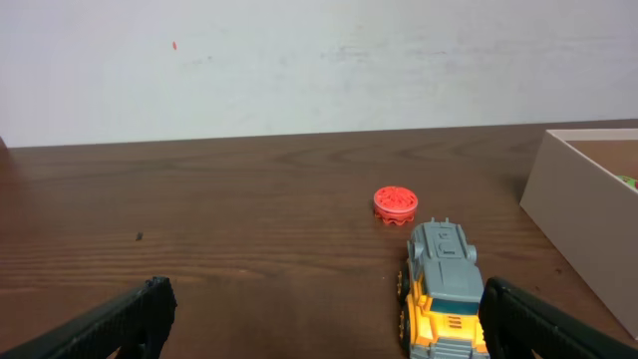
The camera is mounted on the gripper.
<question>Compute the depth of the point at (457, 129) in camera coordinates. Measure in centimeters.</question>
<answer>Maybe 61.8 cm.</answer>
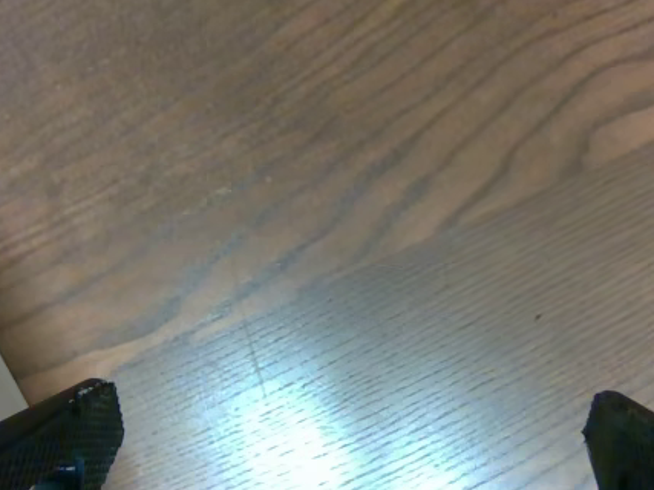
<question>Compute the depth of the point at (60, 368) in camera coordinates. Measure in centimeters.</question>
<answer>Maybe 27.4 cm.</answer>
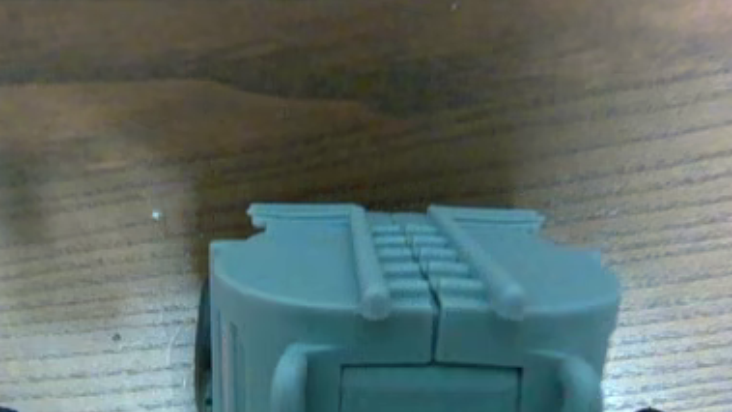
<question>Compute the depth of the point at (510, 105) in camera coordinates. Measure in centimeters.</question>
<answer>Maybe 12.6 cm.</answer>
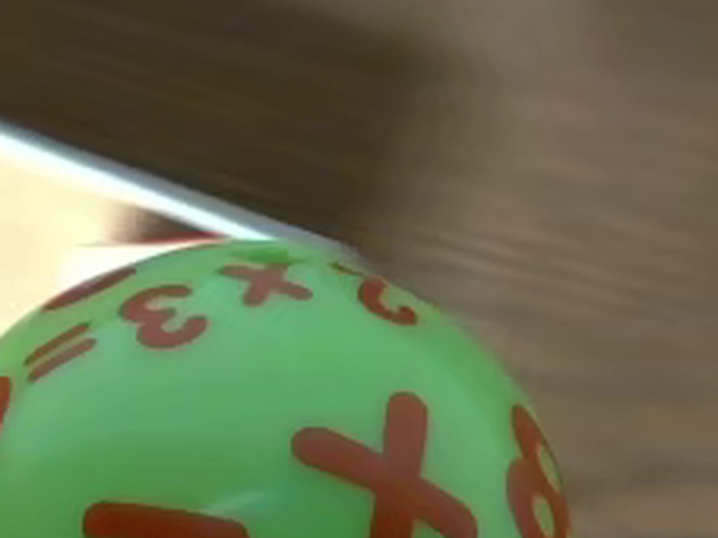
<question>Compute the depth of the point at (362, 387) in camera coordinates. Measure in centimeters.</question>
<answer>Maybe 7.7 cm.</answer>
